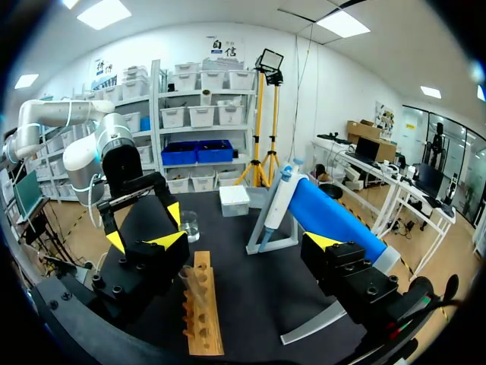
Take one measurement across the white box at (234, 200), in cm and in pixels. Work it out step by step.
Real span ≈ 11.2 cm
Edge pixels: (220, 202), (250, 199)
Apparent span = √((250 - 220)² + (202 - 199)²) = 30 px
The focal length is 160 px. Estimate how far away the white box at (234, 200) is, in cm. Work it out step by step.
Distance = focal length × real span / apparent span = 160 × 11.2 / 30 = 59.7 cm
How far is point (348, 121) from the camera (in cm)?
256.9
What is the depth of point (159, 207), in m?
0.61
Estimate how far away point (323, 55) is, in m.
2.02
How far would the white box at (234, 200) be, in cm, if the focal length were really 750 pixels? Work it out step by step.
Distance = focal length × real span / apparent span = 750 × 11.2 / 30 = 280.0 cm
